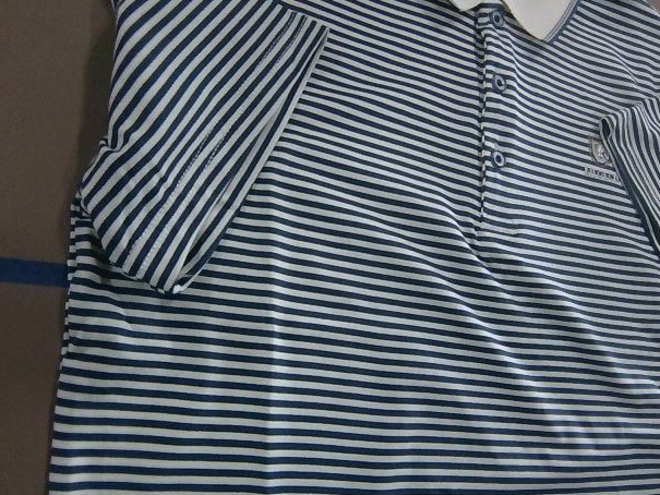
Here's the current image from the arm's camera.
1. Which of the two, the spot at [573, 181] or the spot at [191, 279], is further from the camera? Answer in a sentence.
It's the spot at [573, 181].
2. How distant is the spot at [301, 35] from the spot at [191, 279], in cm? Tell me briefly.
14.4 cm
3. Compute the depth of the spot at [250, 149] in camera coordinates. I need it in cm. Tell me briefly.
Estimated at 25.1 cm.
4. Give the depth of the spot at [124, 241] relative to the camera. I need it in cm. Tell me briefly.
Approximately 21.3 cm.
